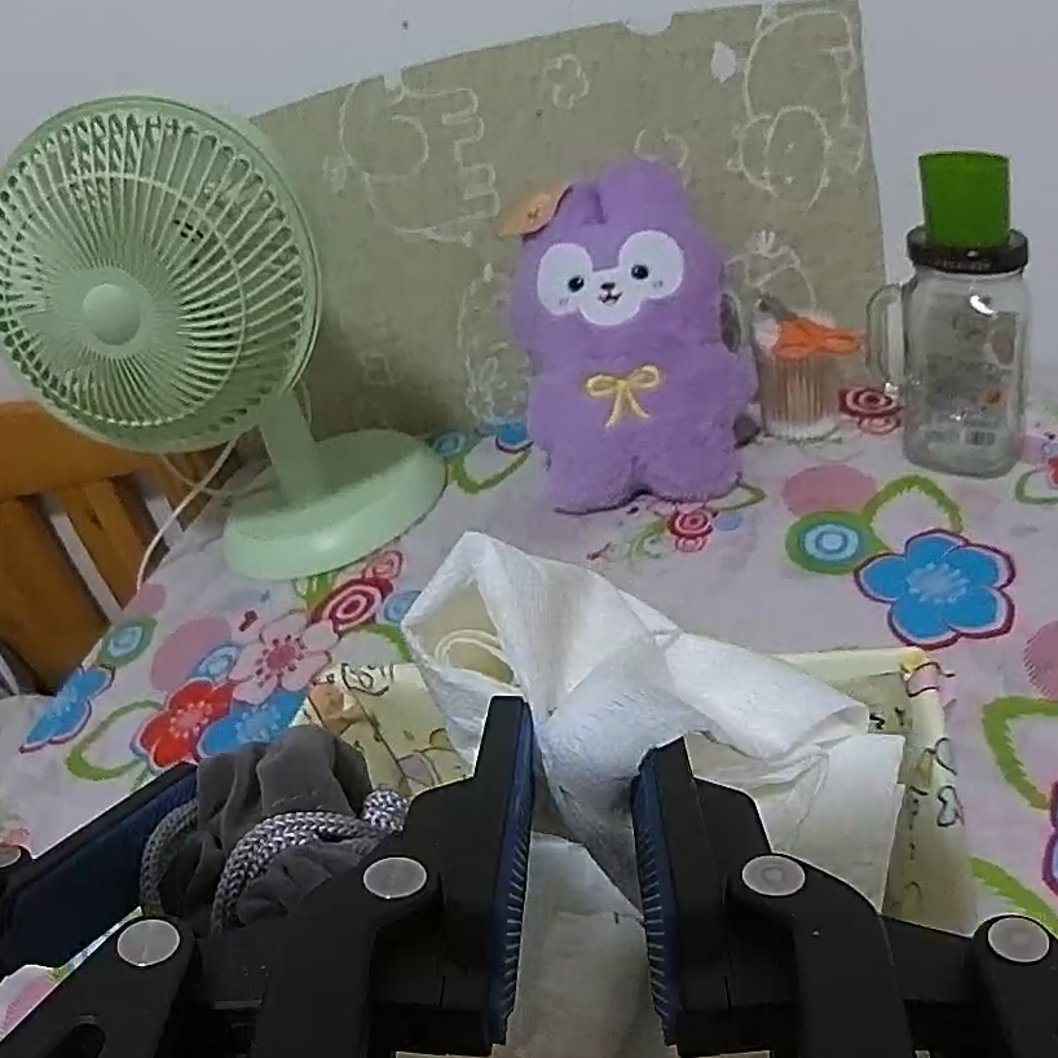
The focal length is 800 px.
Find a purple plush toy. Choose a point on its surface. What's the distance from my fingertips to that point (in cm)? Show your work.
Where the fingertips would meet: pixel (585, 742), depth: about 12.9 cm
Purple plush toy: pixel (638, 399), depth: about 45.3 cm
Ahead = object depth - fingertip depth = 45.3 - 12.9 = 32.4 cm
Right of the fingertips: about 3.3 cm
Down from the fingertips: about -10.7 cm
Distance = sqrt(ahead^2 + right^2 + down^2) = sqrt(32.4^2 + 3.3^2 + (-10.7)^2) = 34.3 cm
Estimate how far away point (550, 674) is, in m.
0.12
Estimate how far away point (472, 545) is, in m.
0.13
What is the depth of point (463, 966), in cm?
6.9
